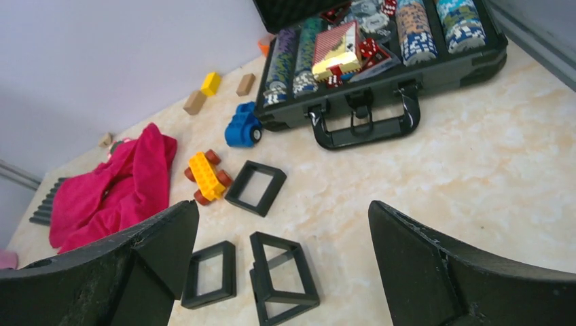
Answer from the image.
true distance pixel <424, 166> to pixel <423, 180>: 0.02m
pixel <525, 22>–pixel <97, 301> distance: 0.54m
distance to pixel <130, 112> minus distance to pixel <423, 180>: 0.41m
measured distance pixel <161, 90> to pixel <130, 112>: 0.11m
